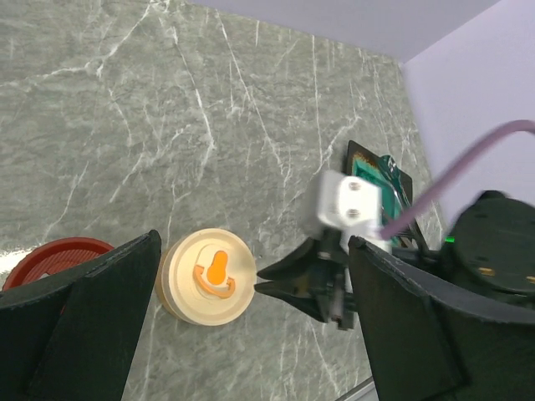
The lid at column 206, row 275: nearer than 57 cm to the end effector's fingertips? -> yep
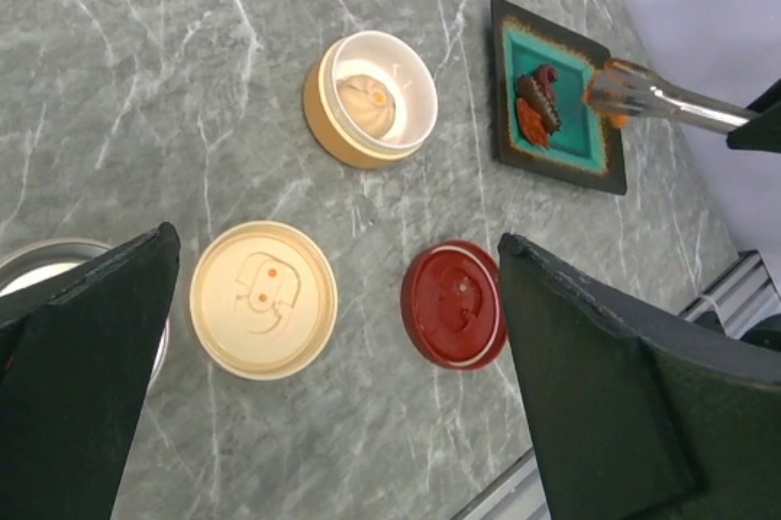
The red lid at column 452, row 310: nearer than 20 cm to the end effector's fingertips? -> nope
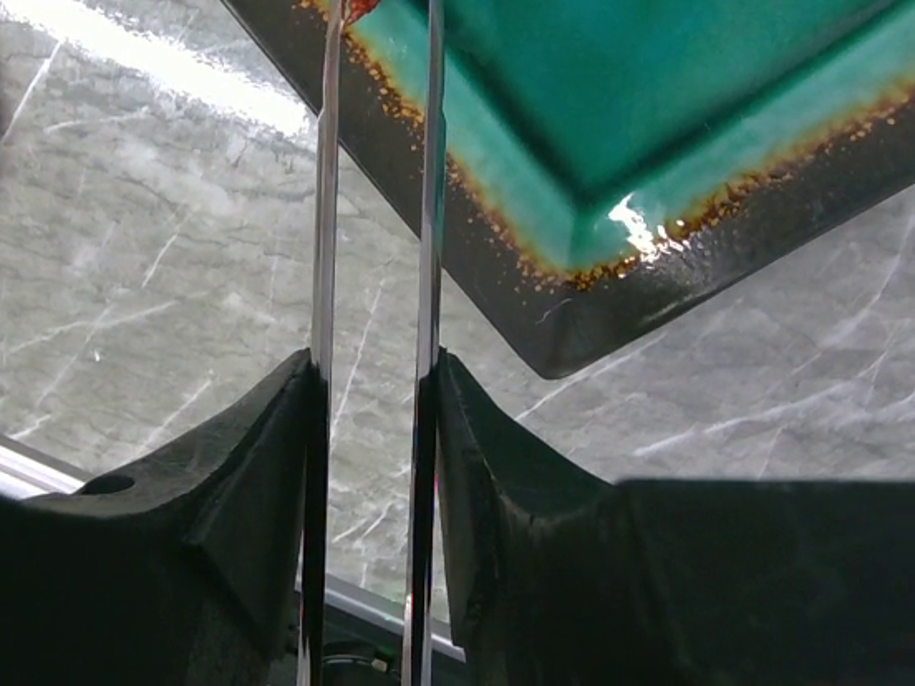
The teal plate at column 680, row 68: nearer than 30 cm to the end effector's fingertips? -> yep
